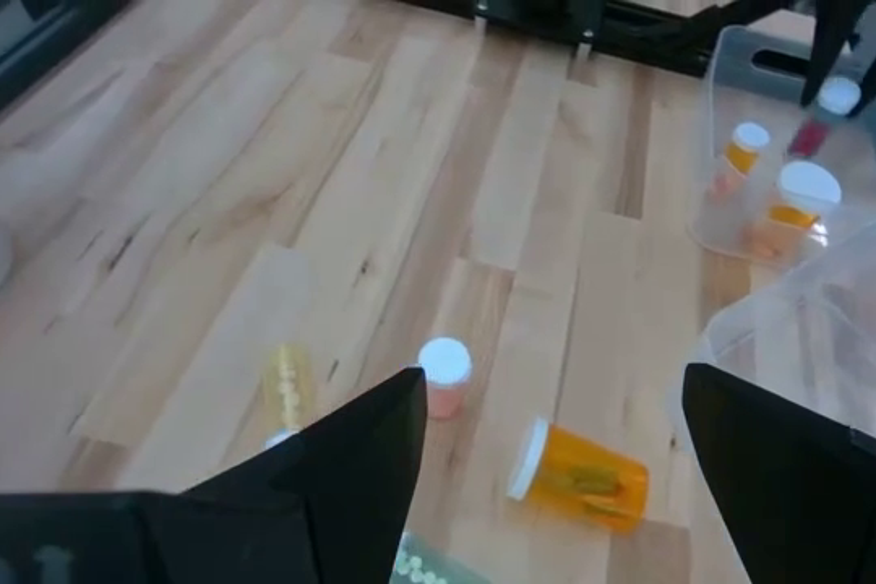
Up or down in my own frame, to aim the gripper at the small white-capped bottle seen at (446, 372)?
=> Down
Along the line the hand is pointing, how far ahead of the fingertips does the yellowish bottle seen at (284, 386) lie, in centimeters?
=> 17.2 cm
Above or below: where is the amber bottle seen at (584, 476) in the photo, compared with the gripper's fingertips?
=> Below
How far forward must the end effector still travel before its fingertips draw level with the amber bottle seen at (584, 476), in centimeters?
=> 13.0 cm
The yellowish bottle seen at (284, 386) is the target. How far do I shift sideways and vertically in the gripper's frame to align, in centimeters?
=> 13.9 cm left, then 9.8 cm down
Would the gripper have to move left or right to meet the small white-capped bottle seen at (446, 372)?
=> Left
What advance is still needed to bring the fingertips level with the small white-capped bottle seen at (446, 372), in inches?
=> 5.6 in
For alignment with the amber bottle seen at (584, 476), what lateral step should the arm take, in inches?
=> 1.2 in right
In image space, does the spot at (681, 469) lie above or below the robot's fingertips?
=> Below
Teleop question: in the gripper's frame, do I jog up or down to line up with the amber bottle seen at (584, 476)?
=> Down
